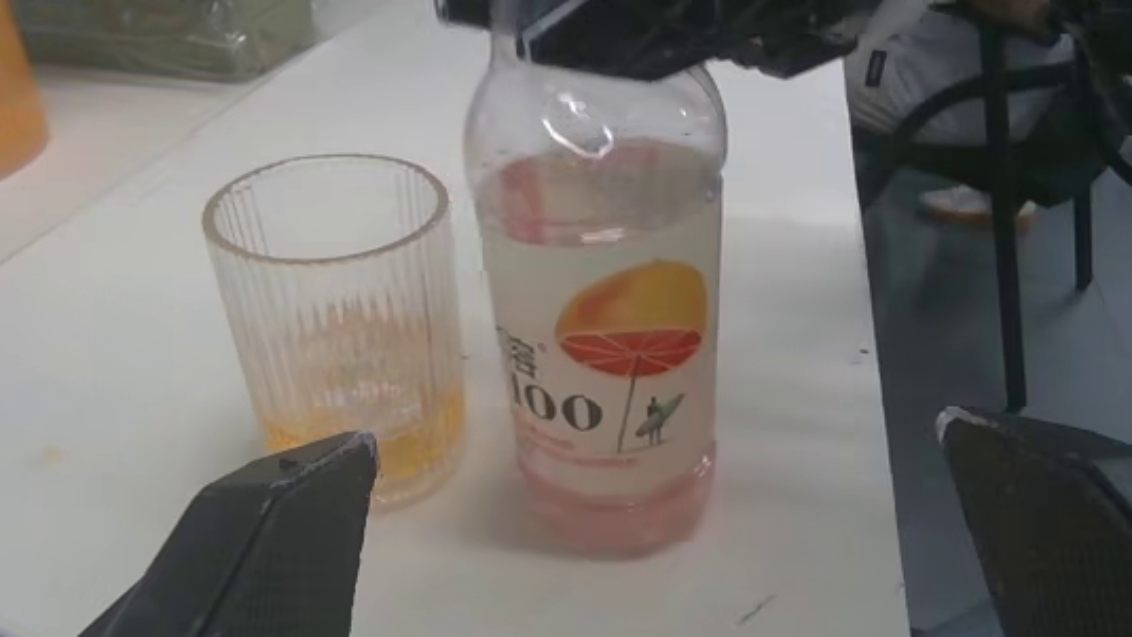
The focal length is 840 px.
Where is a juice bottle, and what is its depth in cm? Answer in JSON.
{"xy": [591, 170], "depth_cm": 17.8}
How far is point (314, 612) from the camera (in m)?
0.079
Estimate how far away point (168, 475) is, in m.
0.276
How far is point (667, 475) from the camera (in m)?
0.235
